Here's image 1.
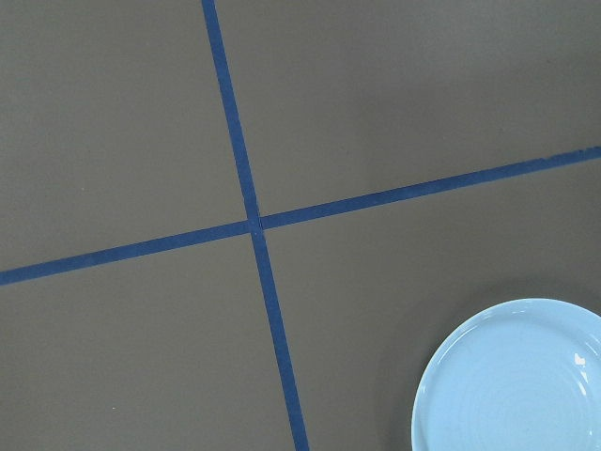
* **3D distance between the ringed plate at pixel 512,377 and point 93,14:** 438 mm
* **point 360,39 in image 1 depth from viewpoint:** 362 mm
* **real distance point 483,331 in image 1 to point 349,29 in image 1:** 264 mm
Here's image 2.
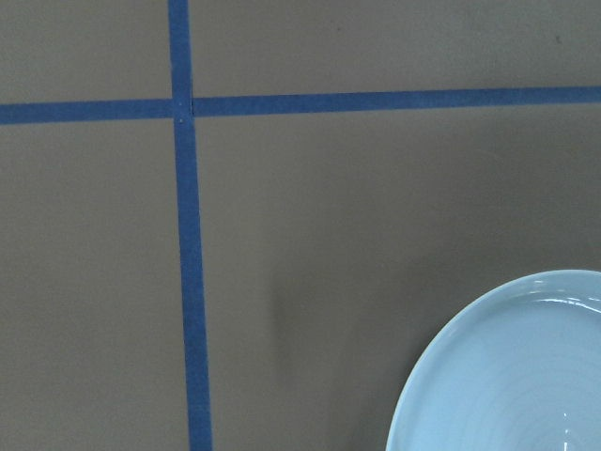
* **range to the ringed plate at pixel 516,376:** 216 mm
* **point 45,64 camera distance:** 214 mm
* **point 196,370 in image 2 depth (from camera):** 203 mm
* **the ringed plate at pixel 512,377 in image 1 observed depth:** 344 mm
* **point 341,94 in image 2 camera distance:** 230 mm
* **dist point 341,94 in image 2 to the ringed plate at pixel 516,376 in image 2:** 166 mm
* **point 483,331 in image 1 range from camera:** 346 mm
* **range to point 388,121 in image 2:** 231 mm
